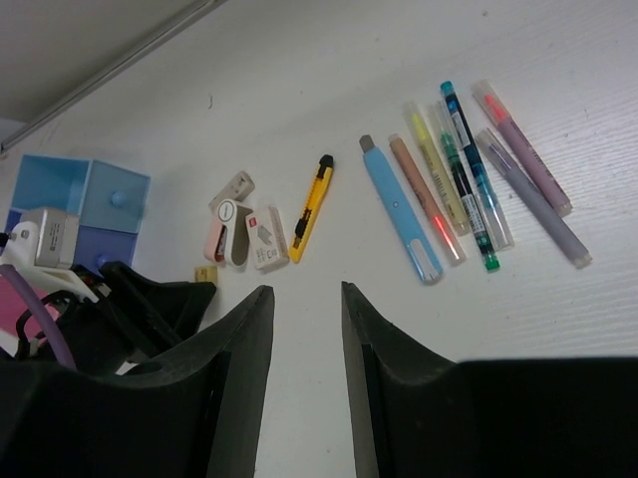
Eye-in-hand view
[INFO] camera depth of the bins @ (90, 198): 43.0cm
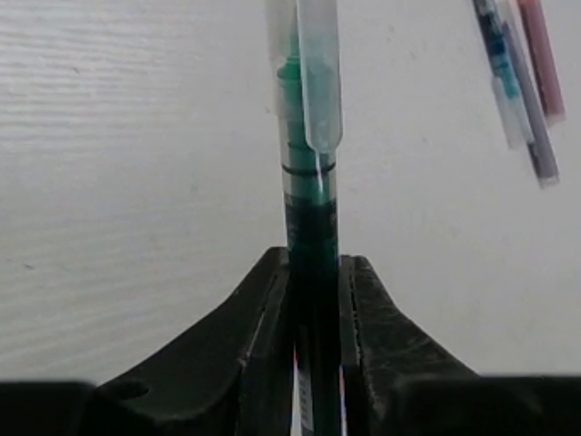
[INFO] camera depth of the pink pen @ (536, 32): 40.9cm
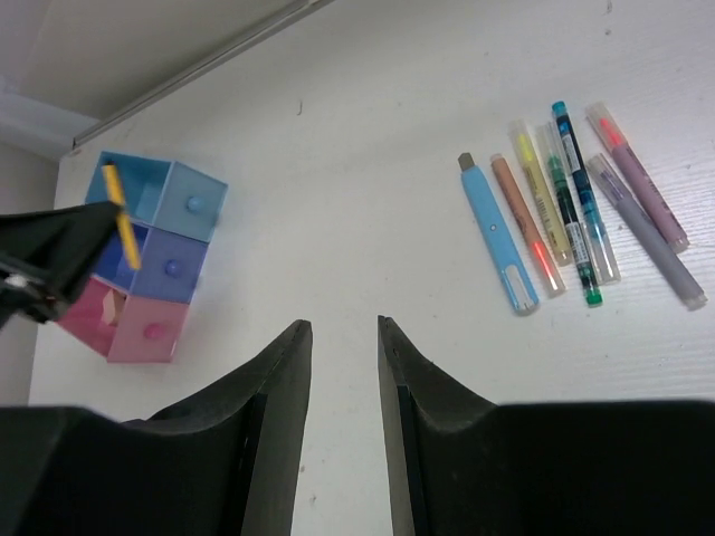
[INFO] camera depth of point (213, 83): 58.1cm
